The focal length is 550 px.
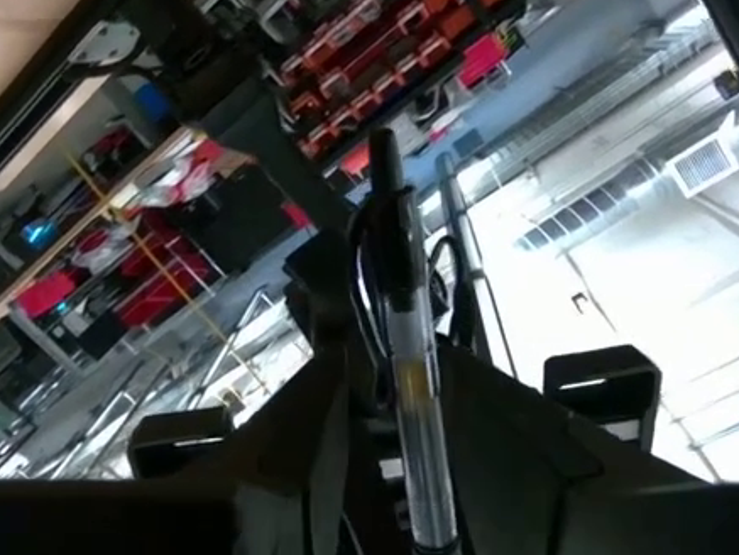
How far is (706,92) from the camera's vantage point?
13.508 feet

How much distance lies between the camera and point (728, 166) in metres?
3.634

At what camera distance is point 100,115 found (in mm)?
3511

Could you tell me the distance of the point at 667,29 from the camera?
4.696 m

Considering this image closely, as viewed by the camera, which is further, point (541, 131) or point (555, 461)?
point (541, 131)

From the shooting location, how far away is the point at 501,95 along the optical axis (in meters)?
4.894

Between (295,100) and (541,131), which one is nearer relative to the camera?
(295,100)

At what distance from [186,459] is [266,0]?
1961mm

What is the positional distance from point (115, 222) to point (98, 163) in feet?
6.819

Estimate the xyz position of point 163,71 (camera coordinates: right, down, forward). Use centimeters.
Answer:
(-18.0, -17.9, 46.0)

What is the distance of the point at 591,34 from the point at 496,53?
3.027 meters

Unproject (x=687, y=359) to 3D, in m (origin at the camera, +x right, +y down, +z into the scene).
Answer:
(1.628, 0.420, 2.881)

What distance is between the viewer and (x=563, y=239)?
155.95 inches

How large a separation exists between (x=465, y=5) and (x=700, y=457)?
86.66 inches

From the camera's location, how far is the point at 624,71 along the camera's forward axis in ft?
15.198

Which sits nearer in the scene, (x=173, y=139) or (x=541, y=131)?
(x=173, y=139)

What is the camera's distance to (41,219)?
4225 millimetres

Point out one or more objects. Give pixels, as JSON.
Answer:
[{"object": "clear-barrelled pen", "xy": [406, 346]}]
